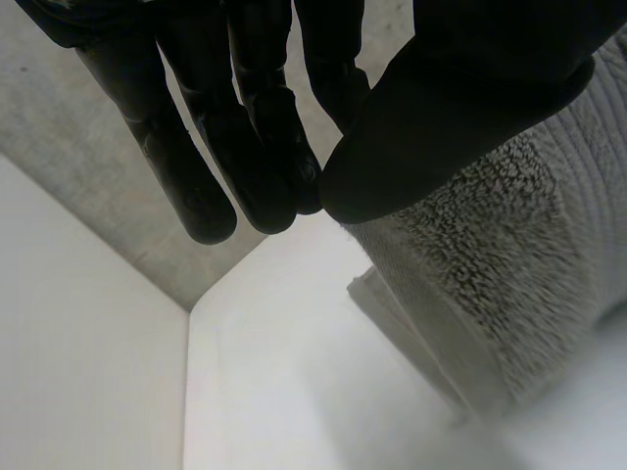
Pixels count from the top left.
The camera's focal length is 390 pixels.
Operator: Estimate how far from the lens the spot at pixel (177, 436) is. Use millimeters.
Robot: 455 millimeters
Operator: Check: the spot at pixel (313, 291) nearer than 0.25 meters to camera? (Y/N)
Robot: N
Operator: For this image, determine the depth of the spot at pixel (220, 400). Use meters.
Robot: 0.452 meters
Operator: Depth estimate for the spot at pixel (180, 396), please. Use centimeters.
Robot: 52.2 centimeters
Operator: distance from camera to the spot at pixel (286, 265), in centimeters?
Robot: 60.4 centimeters
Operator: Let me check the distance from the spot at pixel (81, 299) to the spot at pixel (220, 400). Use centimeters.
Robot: 23.5 centimeters
